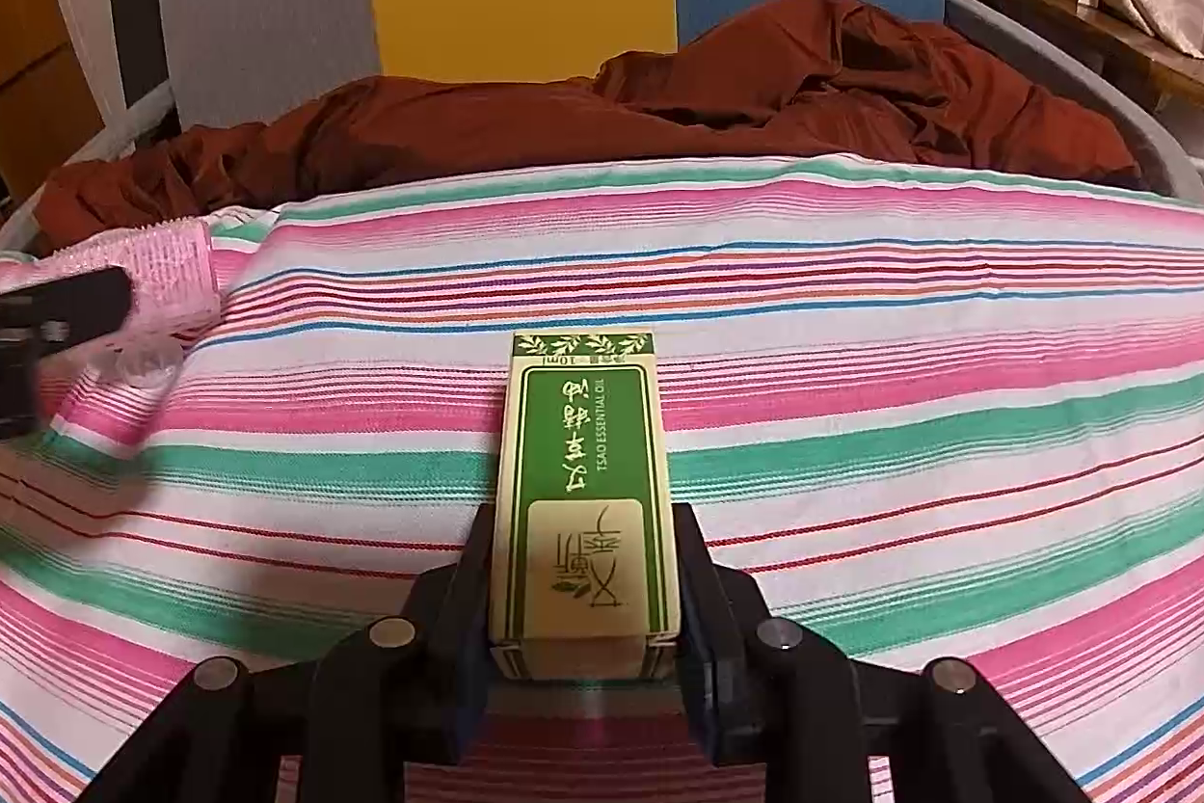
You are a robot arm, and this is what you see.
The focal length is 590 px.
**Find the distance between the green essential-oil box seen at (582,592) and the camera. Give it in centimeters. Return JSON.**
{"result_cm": 9.1}

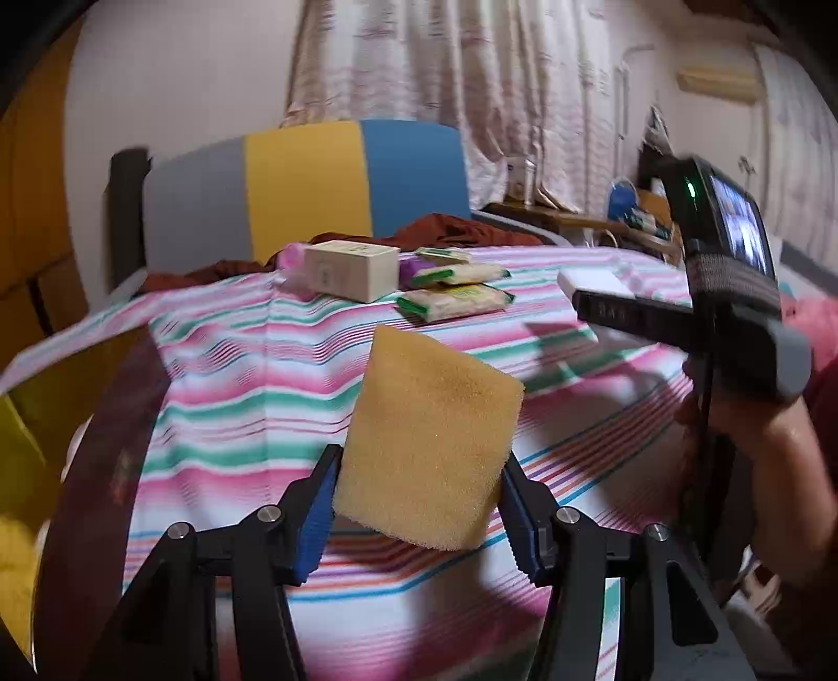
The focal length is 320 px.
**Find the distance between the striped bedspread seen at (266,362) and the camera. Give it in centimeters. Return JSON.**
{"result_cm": 22.1}

